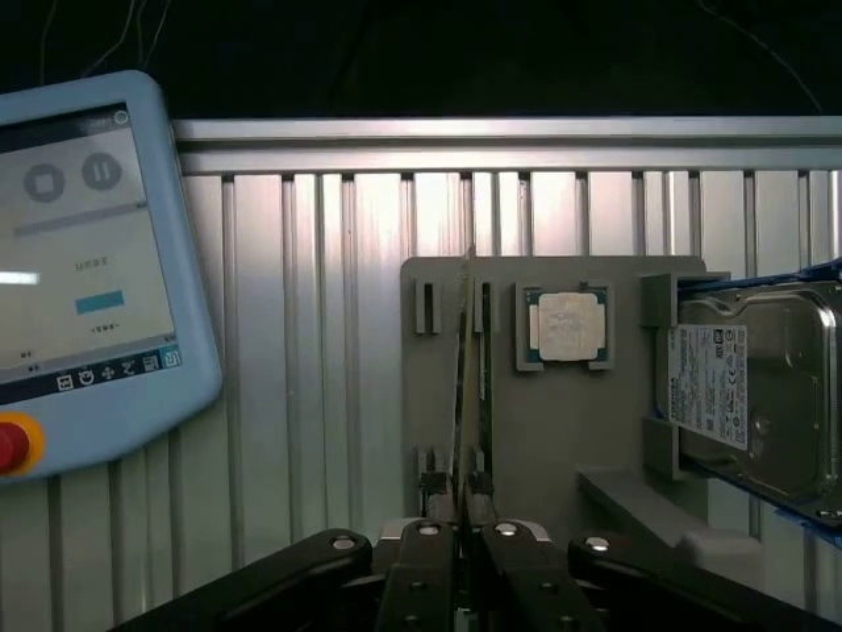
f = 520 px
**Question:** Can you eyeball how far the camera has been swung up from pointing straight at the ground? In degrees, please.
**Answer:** 3 deg

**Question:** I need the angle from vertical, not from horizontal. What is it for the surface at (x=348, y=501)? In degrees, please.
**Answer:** 90 deg

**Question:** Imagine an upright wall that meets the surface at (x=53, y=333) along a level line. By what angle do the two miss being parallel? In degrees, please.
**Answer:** 86 deg

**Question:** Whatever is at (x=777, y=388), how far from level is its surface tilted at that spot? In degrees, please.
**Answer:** 88 deg

